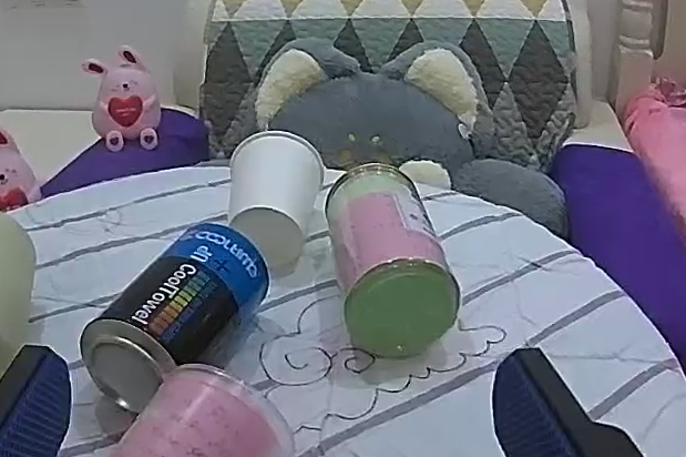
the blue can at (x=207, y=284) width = 5 cm
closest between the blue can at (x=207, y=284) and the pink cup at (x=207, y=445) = the pink cup
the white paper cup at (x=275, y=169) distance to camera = 50 cm
